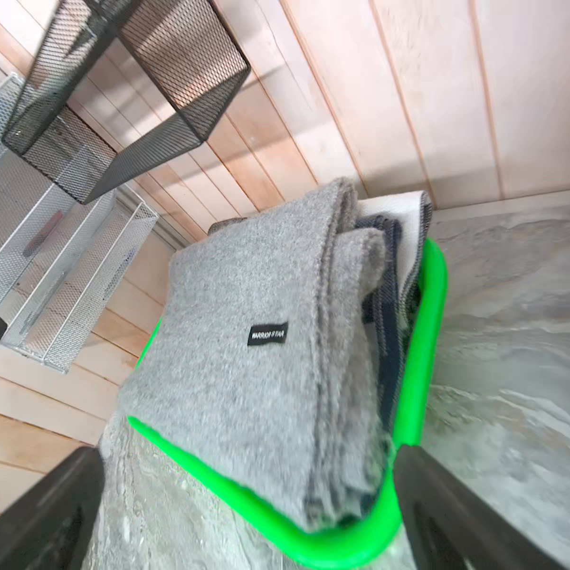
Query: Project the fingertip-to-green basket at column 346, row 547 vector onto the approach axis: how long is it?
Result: Approximately 50 mm.
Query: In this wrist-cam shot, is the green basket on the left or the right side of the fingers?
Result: Right.
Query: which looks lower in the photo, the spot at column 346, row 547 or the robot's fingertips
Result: The spot at column 346, row 547.
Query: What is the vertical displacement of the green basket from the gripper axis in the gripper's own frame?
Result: Down 145 mm.
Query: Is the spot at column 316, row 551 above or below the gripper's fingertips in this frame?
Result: Below.
